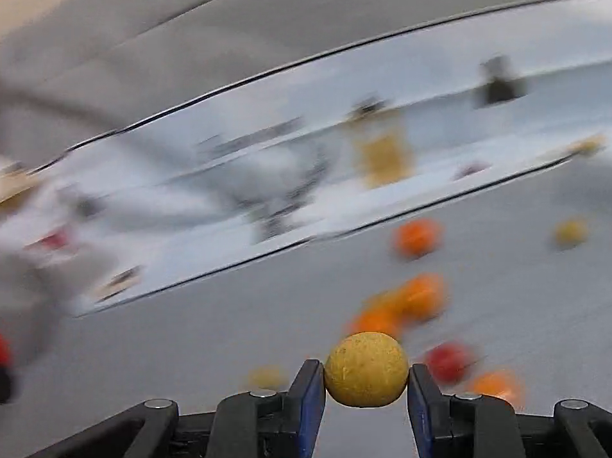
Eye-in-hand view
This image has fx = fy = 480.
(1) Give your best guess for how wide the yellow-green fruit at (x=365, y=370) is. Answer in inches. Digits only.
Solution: 0.9
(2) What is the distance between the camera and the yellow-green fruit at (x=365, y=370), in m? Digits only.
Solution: 0.134
